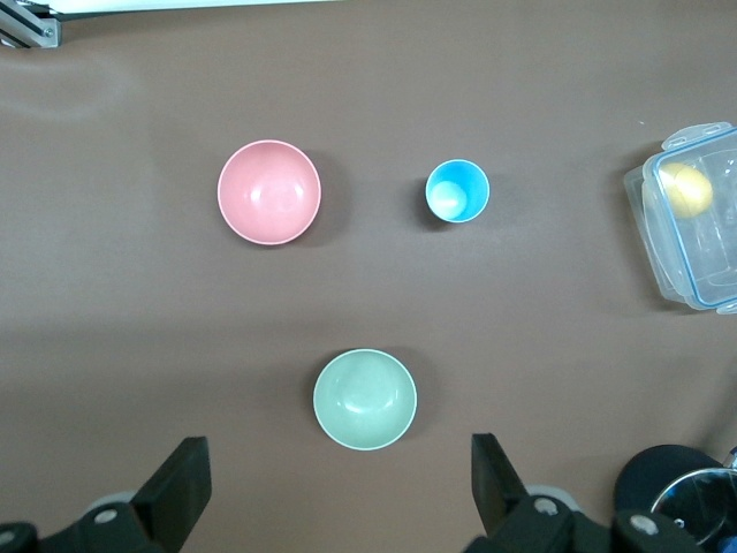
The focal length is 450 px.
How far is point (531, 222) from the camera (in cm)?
61.7
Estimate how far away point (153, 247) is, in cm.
63.6
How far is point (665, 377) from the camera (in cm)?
61.9
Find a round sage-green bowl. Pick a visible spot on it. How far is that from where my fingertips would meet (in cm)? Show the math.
Where the fingertips would meet: at (342, 440), depth ≈ 16.4 cm
Round sage-green bowl: at (365, 399), depth ≈ 63.0 cm
Forward = object depth - fingertip depth = 63.0 - 16.4 = 46.6 cm
Right of the fingertips ≈ 0.3 cm
Down from the fingertips ≈ 11.1 cm
Straight-line distance = √(forward² + right² + down²) = √(46.6² + 0.3² + 11.1²) = 47.9 cm
